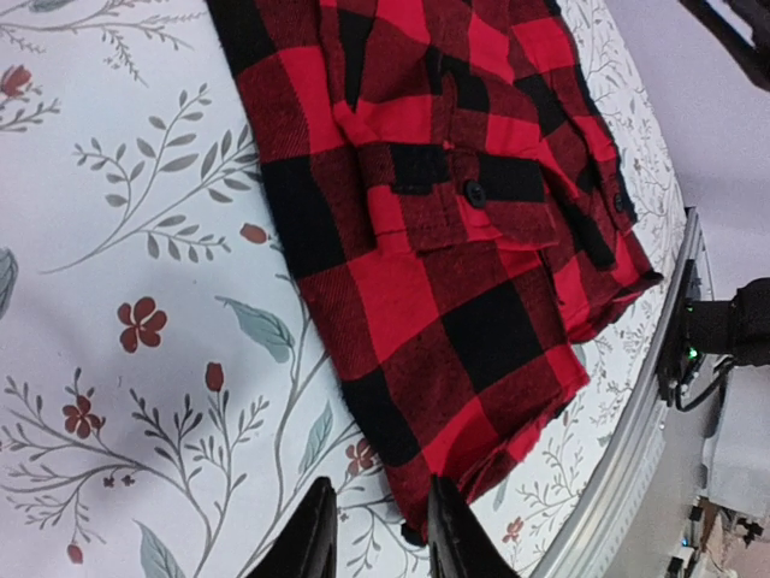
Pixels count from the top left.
Please say distance from gripper finger tip until the red-and-black check flannel shirt at (450,204).
~0.102 m
